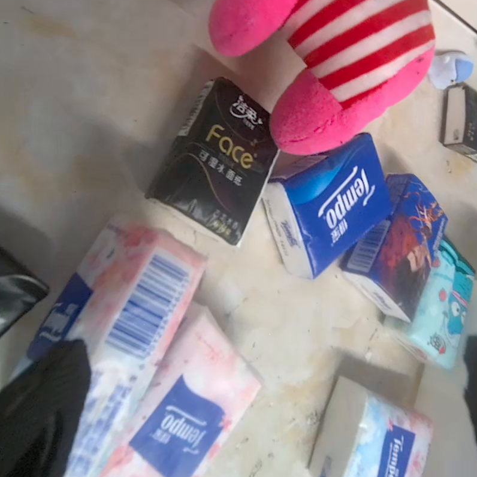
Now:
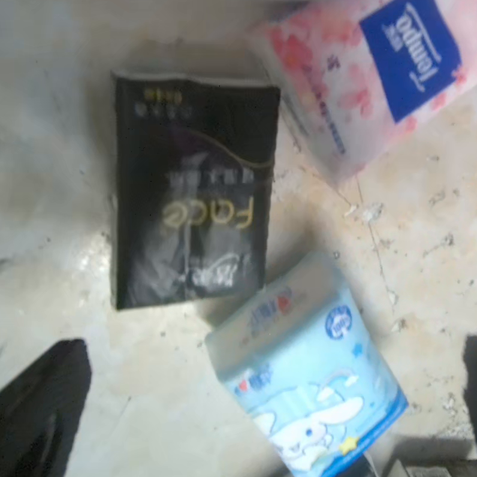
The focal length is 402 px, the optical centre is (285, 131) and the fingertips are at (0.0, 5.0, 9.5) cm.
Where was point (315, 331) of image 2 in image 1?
out of view
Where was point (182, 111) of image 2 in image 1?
out of view
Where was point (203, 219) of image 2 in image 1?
out of view
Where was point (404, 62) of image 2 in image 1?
[175, 446]
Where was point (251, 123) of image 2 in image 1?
out of view
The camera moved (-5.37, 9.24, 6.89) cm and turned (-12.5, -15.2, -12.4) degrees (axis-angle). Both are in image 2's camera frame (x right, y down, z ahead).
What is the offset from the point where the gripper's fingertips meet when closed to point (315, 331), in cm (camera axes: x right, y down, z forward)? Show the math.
Same point in image 1: out of view, so can't triangulate
Depth by eye ≈ 13.3 cm
Right of the camera ≈ 1.0 cm
Down from the camera ≈ 6.2 cm
From the fingertips = (right, down, depth) − fingertips = (1.0, 6.2, 13.3) − (0.0, 5.0, 9.5) = (1.0, 1.2, 3.8) cm
Between the fingers? no
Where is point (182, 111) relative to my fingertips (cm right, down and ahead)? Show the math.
Same point in image 1: out of view, so can't triangulate
Depth by eye ≈ 10.9 cm
Right of the camera = (x − centre x) × depth / focal length = (182 − 285) × 10.9 / 402 = -2.8 cm
Down from the camera = (y − centre y) × depth / focal length = (111 − 131) × 10.9 / 402 = -0.5 cm
From the fingertips = (right, down, depth) − fingertips = (-2.8, -0.5, 10.9) − (0.0, 5.0, 9.5) = (-2.8, -5.5, 1.4) cm
Between the fingers? no
